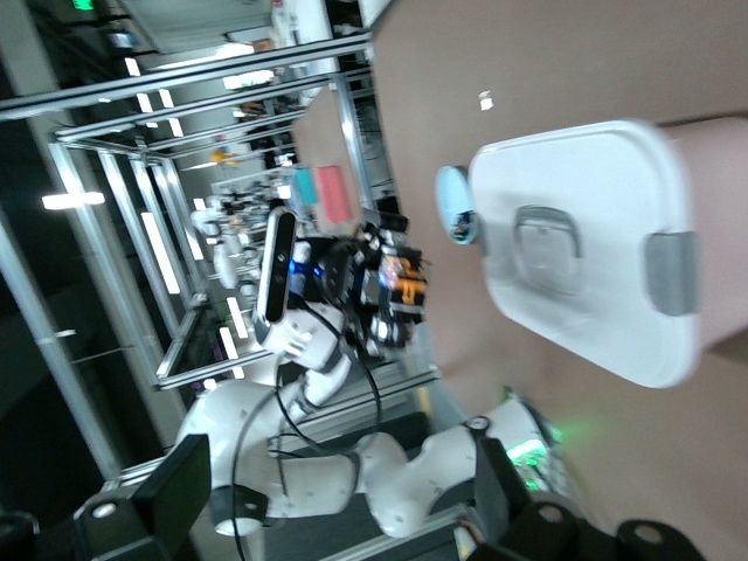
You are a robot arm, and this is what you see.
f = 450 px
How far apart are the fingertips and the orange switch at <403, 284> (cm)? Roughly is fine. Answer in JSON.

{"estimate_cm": 27}

